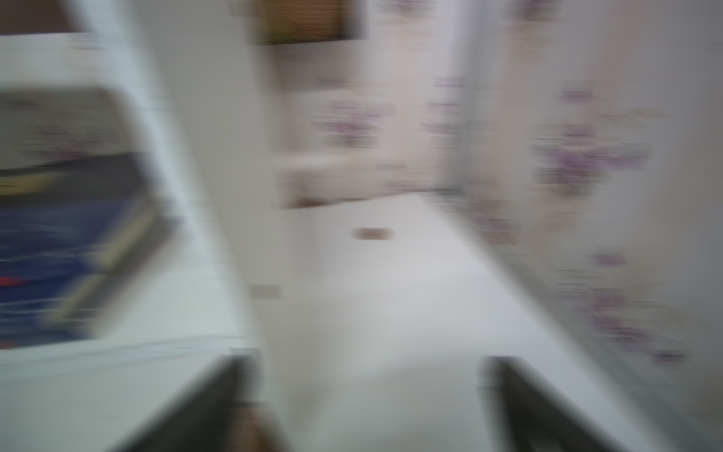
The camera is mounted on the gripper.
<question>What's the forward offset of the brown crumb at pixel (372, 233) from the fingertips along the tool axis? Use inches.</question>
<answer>11.5 inches</answer>
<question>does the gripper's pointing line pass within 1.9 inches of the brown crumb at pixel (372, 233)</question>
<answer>no</answer>
